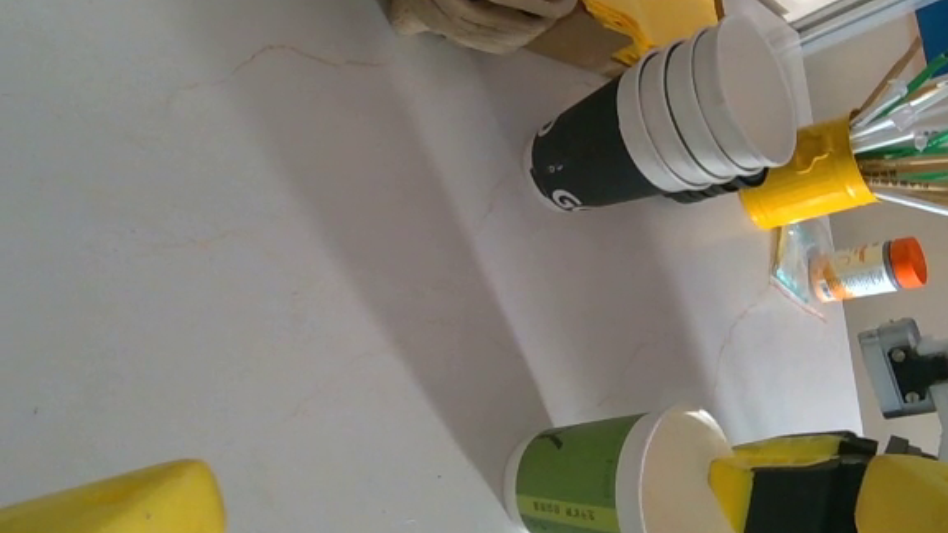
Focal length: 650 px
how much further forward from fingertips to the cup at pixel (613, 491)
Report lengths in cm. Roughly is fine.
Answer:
16 cm
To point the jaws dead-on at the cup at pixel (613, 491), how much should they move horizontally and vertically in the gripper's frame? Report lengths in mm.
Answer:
38 mm to the right; 162 mm down
